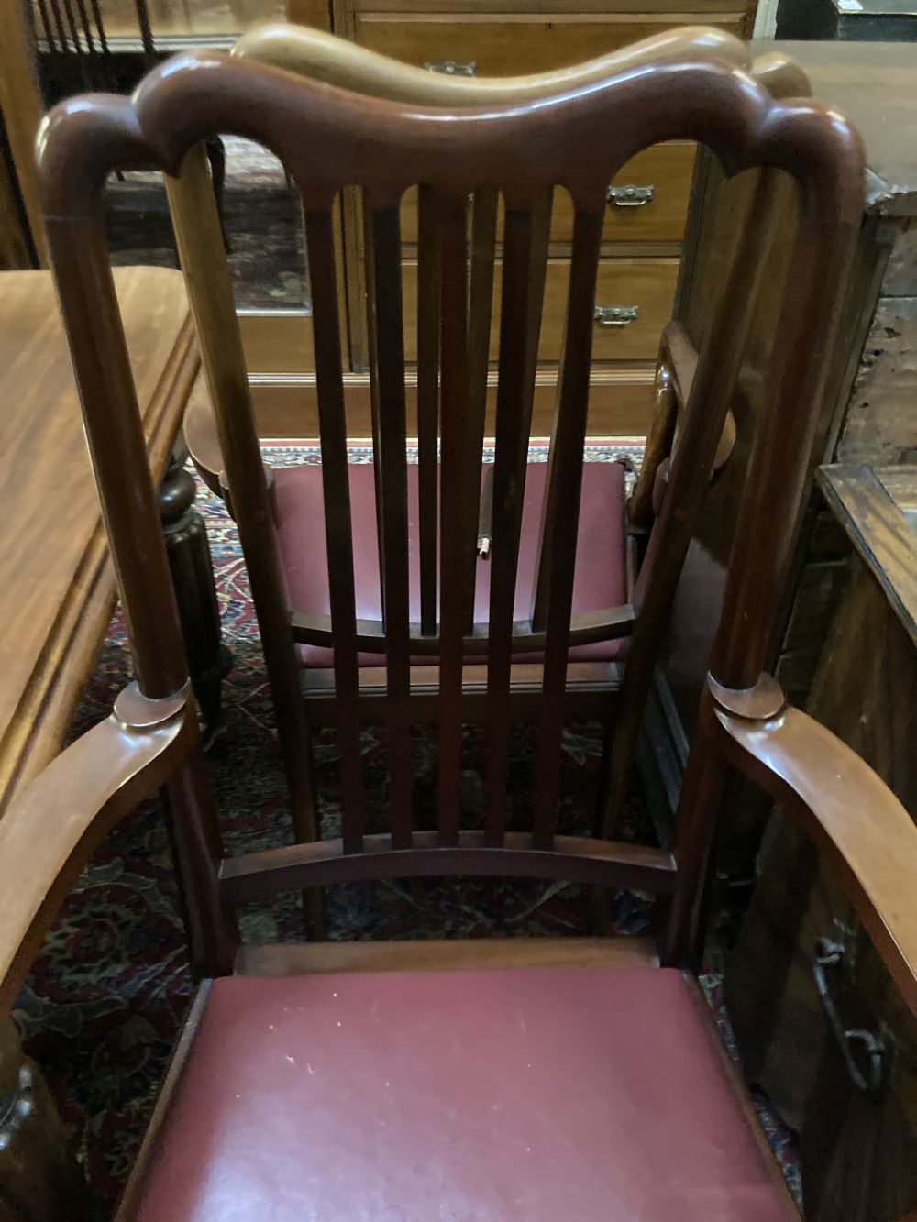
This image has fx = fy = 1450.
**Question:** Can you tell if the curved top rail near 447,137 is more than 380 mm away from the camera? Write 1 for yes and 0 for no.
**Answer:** 1

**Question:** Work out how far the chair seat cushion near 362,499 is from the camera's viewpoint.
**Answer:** 1682 mm.

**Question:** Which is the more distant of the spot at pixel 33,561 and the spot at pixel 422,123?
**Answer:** The spot at pixel 33,561.

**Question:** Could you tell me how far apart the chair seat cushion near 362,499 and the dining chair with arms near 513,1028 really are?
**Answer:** 724 mm.

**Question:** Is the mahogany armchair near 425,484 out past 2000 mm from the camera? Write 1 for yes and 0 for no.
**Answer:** 0

